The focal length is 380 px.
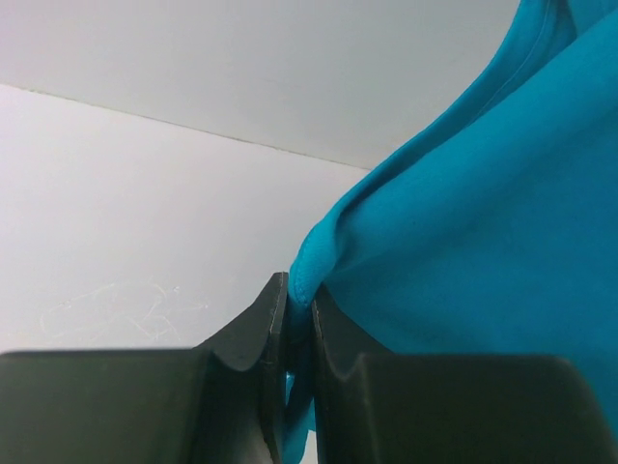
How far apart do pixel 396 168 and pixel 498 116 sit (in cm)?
4.9

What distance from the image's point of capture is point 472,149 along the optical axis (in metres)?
0.158

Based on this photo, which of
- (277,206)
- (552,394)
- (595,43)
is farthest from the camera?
(277,206)

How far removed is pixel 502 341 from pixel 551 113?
106 millimetres

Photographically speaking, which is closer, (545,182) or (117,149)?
(545,182)

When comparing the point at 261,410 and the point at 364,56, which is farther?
the point at 364,56

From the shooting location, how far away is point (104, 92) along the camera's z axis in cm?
34.3

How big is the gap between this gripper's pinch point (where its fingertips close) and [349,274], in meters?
0.026

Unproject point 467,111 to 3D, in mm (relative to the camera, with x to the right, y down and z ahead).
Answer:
(72, -53, 162)

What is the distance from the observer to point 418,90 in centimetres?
33.3

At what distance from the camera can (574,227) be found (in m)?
0.170

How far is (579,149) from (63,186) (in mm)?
372

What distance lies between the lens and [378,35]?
27.6 centimetres

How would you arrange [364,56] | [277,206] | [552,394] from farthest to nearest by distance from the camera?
1. [277,206]
2. [364,56]
3. [552,394]

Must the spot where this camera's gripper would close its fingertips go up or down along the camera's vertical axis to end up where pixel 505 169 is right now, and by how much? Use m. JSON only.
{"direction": "up", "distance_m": 0.047}

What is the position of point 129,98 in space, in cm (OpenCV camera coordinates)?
(-16.0, -12.8, 35.0)

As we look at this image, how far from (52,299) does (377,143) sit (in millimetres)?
345

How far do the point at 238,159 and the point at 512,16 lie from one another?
0.270 meters

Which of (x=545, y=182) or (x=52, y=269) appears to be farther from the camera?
(x=52, y=269)

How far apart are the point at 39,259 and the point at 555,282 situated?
36.1cm

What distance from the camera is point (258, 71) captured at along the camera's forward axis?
1.037 ft

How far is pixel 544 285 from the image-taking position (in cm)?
17.7

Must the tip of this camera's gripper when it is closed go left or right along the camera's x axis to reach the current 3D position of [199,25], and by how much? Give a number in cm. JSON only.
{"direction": "left", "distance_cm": 7.3}

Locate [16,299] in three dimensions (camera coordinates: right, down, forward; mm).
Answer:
(-226, 50, 297)

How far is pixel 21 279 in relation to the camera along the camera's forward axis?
0.301 meters

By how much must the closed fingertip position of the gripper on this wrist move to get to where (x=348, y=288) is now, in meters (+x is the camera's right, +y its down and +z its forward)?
(0.022, 0.005, 0.016)

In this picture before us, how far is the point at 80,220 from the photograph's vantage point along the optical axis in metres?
0.329
